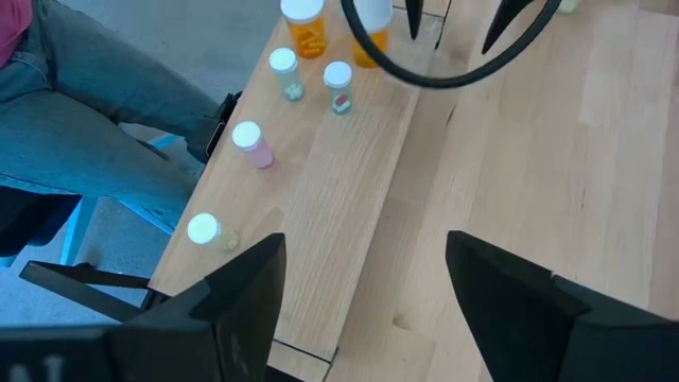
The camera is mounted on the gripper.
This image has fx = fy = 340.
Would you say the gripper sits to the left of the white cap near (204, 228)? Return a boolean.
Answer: false
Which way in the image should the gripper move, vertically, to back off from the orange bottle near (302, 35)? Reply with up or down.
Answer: down
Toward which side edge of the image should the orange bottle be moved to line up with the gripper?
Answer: right
